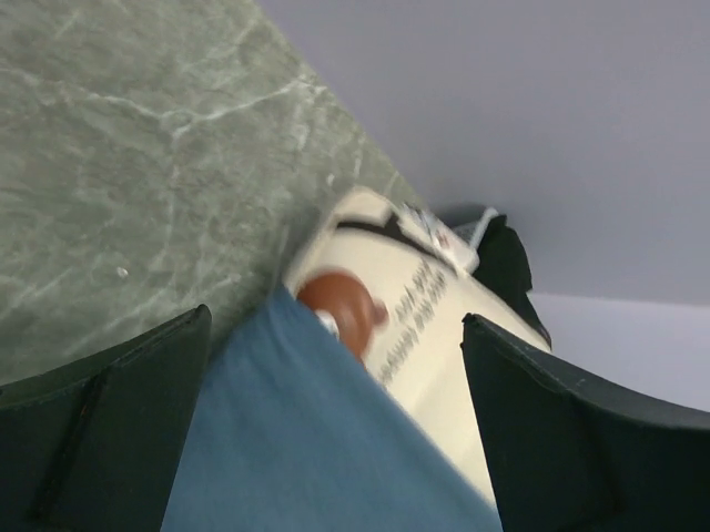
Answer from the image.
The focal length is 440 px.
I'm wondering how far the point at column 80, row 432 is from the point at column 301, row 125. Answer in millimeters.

around 418 mm

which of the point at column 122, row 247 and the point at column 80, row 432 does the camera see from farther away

the point at column 122, row 247

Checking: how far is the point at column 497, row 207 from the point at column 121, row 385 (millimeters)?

around 628 mm

